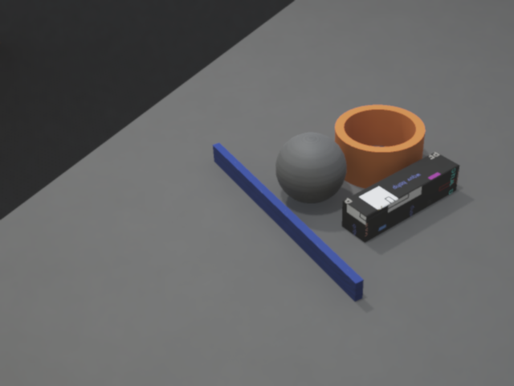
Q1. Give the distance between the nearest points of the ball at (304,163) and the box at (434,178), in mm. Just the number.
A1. 22

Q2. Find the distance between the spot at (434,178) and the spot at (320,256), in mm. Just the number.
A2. 149

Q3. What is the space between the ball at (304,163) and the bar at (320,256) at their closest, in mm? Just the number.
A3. 11

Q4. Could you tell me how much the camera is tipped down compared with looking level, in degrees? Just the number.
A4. 37

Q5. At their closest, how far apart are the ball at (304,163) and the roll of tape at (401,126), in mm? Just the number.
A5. 10

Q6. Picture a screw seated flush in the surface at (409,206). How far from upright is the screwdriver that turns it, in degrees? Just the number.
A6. 90

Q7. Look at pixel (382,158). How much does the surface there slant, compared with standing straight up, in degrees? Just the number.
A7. 0

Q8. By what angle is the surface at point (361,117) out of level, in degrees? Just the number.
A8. 90

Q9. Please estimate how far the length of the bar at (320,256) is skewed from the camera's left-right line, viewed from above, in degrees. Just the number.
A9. 59

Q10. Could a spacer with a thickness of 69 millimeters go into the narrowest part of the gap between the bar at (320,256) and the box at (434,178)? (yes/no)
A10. no

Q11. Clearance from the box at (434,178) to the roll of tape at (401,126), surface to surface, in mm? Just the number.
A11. 8

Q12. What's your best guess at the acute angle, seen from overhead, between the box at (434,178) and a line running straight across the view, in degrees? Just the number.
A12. 37

